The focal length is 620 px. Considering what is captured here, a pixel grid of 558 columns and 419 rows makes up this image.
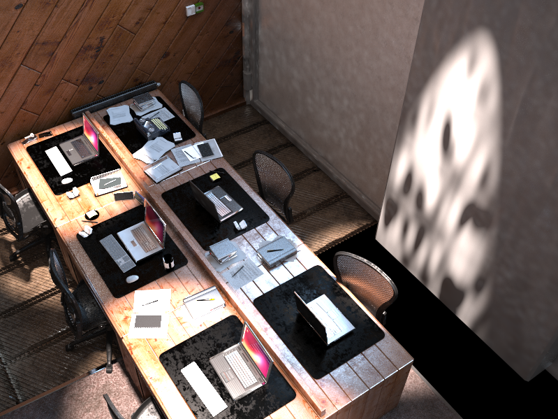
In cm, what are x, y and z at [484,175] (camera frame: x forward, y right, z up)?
(465, 151, 25)

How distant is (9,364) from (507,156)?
173 inches

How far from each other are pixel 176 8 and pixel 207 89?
119 cm

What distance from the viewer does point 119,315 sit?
4.82 m

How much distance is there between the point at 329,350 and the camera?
466 centimetres

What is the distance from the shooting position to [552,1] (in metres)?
3.65

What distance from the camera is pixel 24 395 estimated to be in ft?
16.8

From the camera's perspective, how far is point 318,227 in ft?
21.4

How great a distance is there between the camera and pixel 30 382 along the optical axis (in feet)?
17.1

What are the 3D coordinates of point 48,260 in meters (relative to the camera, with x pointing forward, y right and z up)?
(6.01, -2.28, -0.50)

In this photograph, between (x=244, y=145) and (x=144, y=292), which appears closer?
(x=144, y=292)

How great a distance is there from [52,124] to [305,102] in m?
2.77

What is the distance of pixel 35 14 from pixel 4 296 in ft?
8.77

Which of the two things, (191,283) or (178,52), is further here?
(178,52)

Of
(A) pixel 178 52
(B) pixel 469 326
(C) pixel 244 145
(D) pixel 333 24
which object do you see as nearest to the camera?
(B) pixel 469 326

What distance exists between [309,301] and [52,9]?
3617 millimetres

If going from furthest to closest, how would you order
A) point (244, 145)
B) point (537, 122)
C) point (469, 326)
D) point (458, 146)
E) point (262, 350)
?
point (244, 145) → point (469, 326) → point (458, 146) → point (262, 350) → point (537, 122)

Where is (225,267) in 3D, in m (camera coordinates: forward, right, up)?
(5.18, -0.45, -0.49)

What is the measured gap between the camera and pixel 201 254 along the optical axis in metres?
5.15

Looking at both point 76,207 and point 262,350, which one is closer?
point 262,350

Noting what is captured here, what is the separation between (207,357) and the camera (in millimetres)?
4578

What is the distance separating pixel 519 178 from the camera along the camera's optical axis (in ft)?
14.4

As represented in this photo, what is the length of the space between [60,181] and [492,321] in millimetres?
4097
